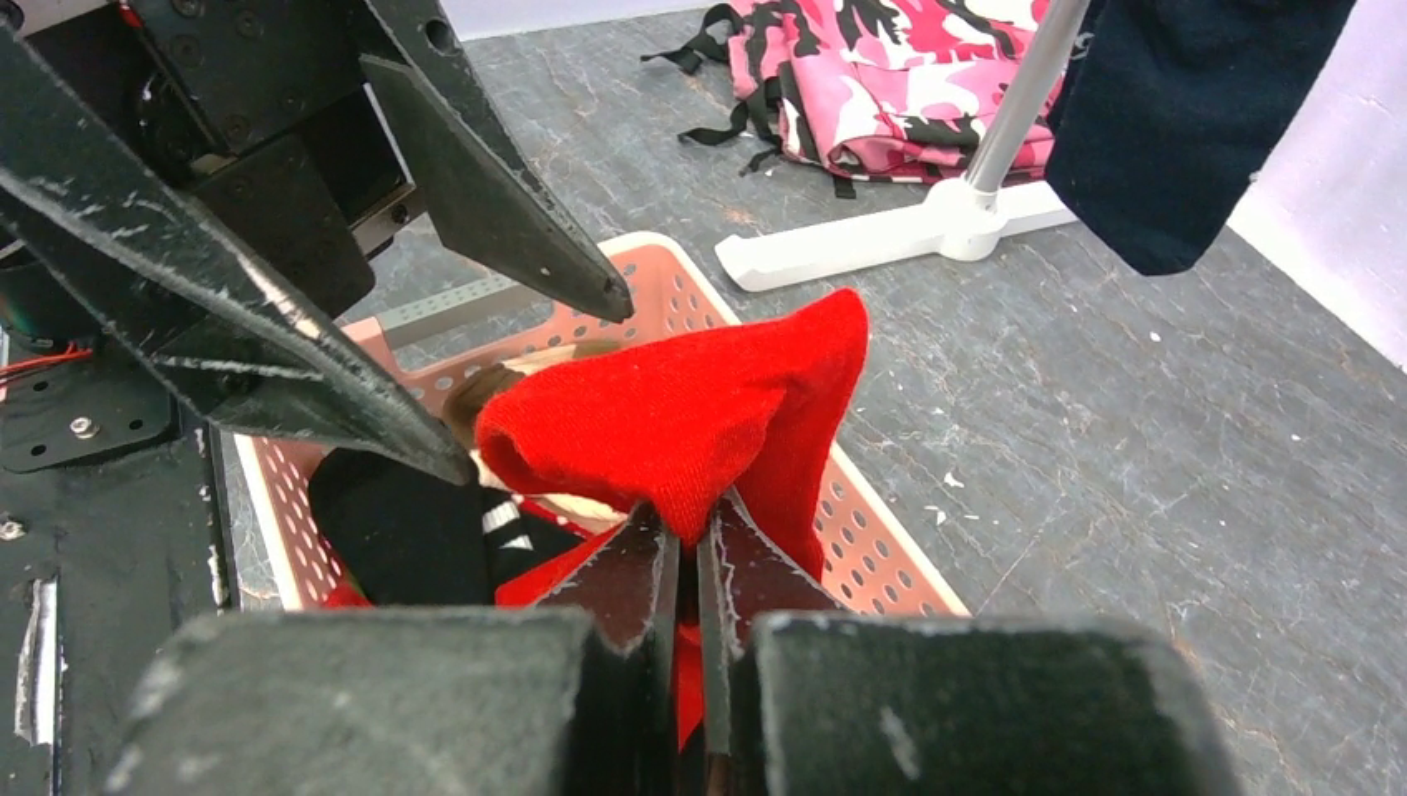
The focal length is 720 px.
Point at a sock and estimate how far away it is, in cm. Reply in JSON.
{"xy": [1193, 75], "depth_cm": 25.1}
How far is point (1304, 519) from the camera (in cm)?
40.5
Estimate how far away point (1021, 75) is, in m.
0.42
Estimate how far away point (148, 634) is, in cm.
30.6
